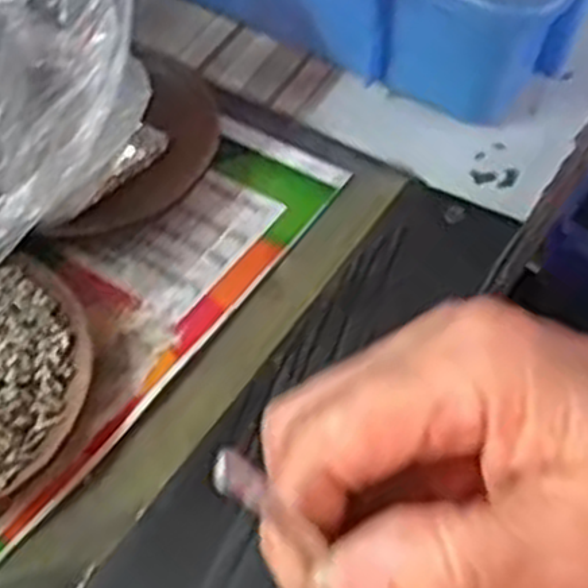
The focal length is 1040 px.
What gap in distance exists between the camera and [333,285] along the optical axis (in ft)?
1.28

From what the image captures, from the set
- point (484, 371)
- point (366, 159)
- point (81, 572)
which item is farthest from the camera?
point (366, 159)

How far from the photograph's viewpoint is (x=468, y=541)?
21.6 cm

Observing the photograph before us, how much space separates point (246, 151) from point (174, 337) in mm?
103

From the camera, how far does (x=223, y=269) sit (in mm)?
403

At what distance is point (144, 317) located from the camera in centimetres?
38.5

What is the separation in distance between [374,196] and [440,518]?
226 millimetres

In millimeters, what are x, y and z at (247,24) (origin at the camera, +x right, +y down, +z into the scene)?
(-23, -131, 501)

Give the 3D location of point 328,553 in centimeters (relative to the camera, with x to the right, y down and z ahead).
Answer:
(0.7, 5.4, 22.4)

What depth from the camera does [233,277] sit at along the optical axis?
1.299 feet

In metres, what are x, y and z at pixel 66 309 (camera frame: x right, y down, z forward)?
(-0.082, 0.006, 0.368)

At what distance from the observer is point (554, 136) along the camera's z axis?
0.47 meters

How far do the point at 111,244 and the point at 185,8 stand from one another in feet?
0.52

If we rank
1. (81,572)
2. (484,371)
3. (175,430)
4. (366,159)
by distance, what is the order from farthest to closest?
(366,159), (175,430), (81,572), (484,371)

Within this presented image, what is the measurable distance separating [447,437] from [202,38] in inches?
12.36

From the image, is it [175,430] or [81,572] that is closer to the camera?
[81,572]

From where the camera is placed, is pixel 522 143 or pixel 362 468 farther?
pixel 522 143

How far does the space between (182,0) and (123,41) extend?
5.43 inches

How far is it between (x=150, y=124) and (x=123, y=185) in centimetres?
3.4

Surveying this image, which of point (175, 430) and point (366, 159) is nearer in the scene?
point (175, 430)

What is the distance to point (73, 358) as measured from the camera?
35.7 centimetres

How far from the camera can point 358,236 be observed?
0.41m

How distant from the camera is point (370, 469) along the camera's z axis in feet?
0.73
